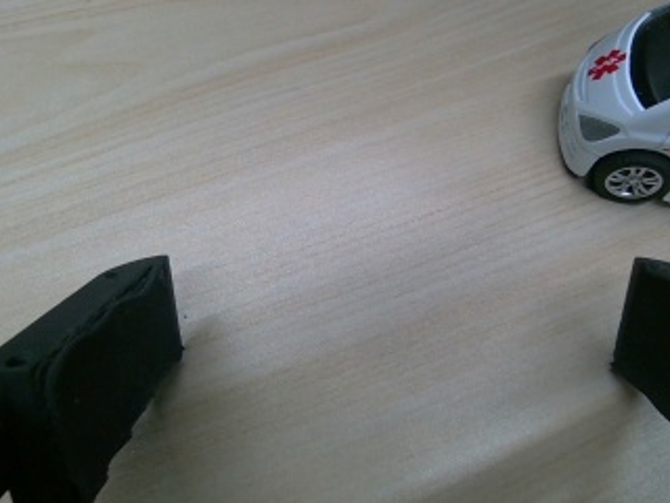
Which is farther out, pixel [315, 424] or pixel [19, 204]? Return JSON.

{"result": "pixel [19, 204]"}

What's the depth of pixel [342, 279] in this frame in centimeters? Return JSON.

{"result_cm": 10.5}

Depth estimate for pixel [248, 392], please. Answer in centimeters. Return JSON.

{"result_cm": 9.5}

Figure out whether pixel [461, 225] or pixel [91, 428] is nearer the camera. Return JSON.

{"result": "pixel [91, 428]"}

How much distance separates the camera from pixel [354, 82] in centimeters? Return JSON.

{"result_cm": 13.3}

